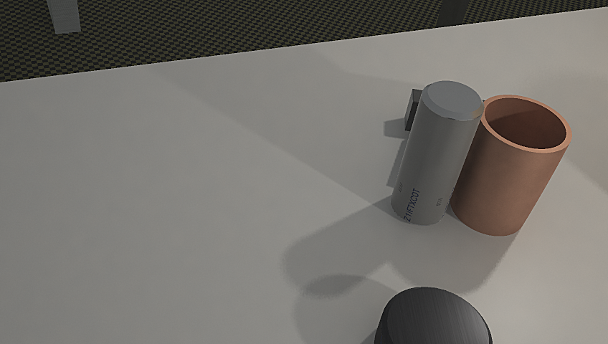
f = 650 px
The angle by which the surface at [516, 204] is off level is 88°.
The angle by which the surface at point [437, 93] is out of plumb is 90°.
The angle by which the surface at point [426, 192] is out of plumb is 0°.
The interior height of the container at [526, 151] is 11 centimetres.
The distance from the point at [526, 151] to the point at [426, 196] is 9 centimetres.
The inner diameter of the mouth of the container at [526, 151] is 7 centimetres.
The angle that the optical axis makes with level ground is 42°.
